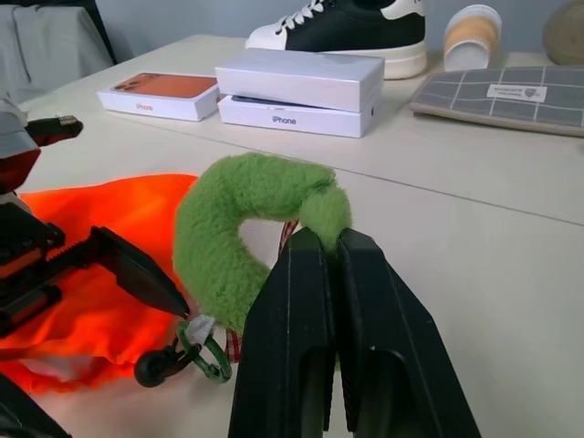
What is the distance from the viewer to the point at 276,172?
103mm

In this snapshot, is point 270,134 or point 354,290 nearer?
point 354,290

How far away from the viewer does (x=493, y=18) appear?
48.0 cm

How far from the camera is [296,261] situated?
7.9 cm

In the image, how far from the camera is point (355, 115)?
14.44 inches

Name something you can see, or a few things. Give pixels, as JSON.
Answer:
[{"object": "green fuzzy ring", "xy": [239, 229]}]

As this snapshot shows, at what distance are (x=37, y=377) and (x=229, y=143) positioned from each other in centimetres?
28.1

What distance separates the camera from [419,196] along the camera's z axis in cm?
29.0

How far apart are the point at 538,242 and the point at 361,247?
0.218 meters

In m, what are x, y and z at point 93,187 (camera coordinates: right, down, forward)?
(-0.160, -0.024, 0.296)

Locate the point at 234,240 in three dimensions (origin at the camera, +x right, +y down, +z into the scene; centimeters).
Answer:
(-1.4, 0.6, 9.8)

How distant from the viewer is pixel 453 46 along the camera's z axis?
0.458 meters

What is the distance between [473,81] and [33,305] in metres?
0.457

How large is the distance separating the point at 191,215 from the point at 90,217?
0.215m

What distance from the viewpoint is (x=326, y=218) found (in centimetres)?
9.2

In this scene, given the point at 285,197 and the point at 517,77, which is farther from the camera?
the point at 517,77

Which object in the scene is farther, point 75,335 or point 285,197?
point 75,335

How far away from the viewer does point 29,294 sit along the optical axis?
167 mm
